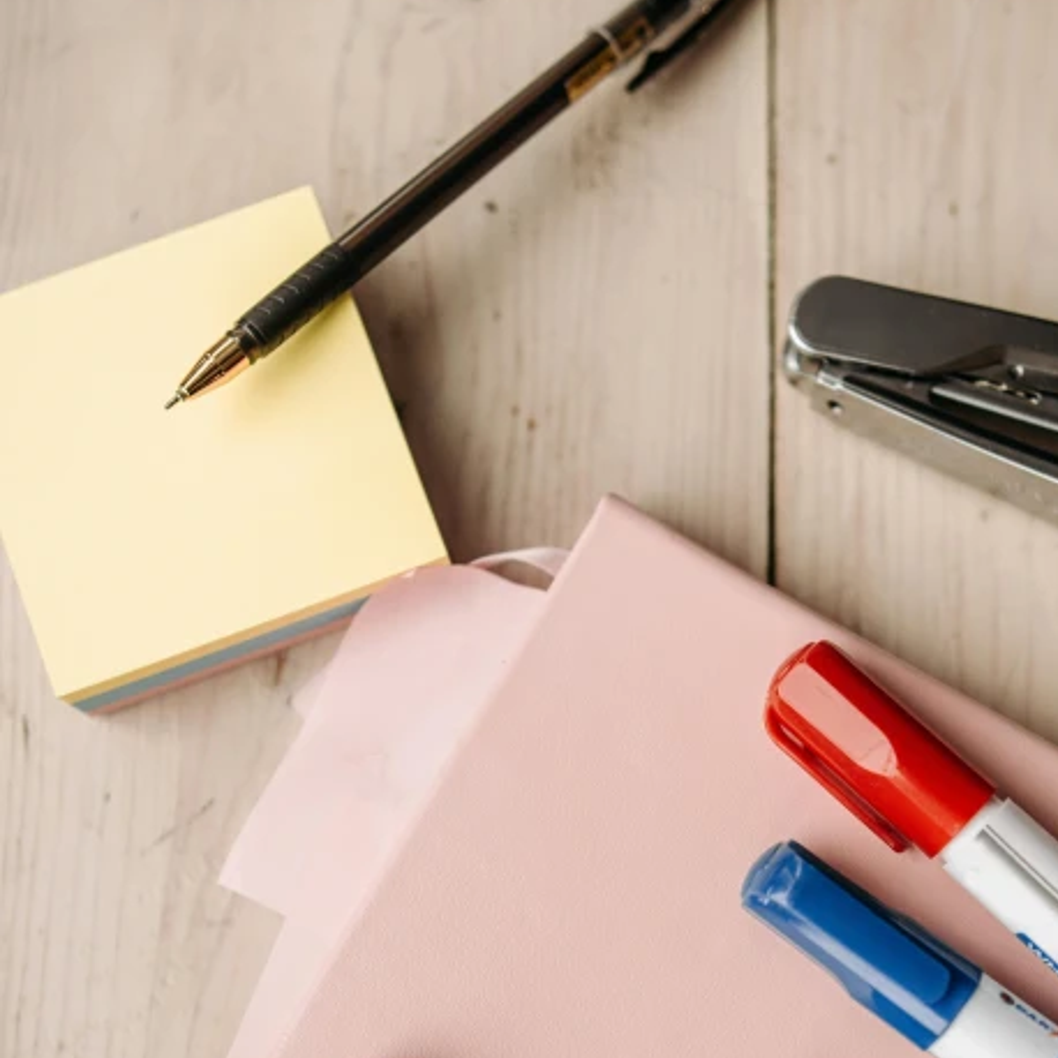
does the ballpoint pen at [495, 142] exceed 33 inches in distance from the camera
no
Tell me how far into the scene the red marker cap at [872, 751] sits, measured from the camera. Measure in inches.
about 17.8 inches
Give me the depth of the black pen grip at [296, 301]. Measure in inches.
about 19.0 inches
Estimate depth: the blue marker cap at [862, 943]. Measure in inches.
about 17.6 inches
